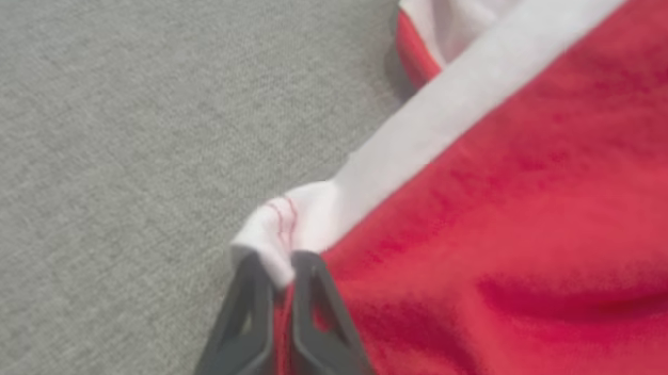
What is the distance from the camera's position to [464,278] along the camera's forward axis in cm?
9.4

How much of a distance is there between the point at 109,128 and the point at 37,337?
2.29 inches

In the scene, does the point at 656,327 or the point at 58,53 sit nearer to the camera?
the point at 656,327

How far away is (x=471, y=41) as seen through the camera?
13.4 centimetres

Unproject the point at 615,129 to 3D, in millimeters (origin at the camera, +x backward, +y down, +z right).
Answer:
(-101, -10, 52)

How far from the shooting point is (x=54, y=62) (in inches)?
5.77

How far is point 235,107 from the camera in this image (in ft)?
0.475

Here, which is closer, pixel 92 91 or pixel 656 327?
pixel 656 327

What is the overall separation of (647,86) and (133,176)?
10.7 cm

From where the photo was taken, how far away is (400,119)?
11.1cm

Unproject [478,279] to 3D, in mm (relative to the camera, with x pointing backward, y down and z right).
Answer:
(-94, 17, 26)

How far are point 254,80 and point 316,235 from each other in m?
0.066

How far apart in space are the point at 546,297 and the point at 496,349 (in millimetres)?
14

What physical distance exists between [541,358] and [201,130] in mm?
95

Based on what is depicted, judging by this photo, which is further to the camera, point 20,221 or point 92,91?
point 92,91

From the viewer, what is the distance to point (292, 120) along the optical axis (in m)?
0.145

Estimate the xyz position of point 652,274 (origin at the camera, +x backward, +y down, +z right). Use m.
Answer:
(-0.092, 0.015, 0.055)

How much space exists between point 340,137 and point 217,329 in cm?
7.4

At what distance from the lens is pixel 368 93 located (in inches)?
6.27

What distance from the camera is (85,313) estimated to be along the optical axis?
0.097 m

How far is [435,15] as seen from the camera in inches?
5.73
